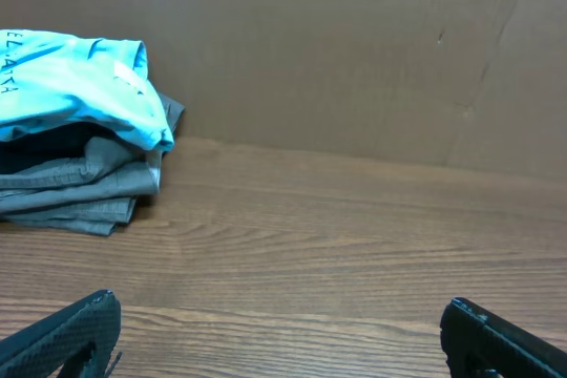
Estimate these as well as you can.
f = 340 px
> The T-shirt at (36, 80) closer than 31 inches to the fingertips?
yes
